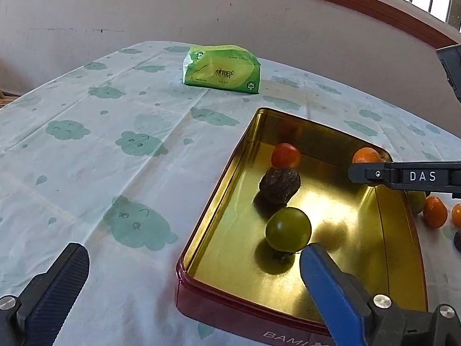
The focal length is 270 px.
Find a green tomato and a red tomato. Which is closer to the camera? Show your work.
Green tomato: pixel (289, 230), depth ≈ 19.0 cm
Red tomato: pixel (284, 155), depth ≈ 27.3 cm
Depths: 19.0 < 27.3
Closer: green tomato
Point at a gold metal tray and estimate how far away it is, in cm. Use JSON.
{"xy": [364, 226], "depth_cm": 23.3}
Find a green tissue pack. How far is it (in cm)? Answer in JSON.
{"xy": [226, 67], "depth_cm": 43.7}
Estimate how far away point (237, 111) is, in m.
0.396
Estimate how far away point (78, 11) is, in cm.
99.2
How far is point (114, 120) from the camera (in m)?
0.341
